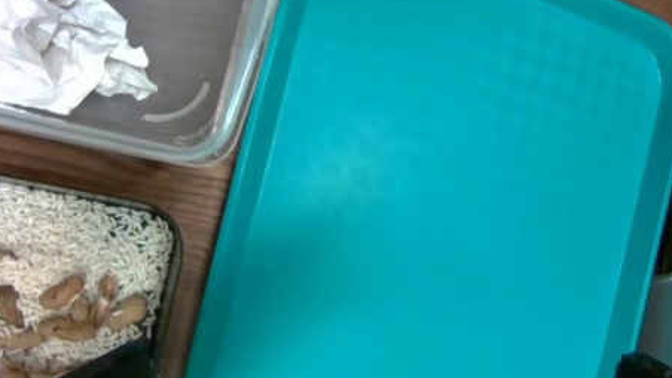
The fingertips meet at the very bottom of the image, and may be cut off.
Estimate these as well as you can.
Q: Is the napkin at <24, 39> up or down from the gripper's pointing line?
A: Up
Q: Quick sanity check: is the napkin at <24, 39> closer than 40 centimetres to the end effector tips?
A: Yes
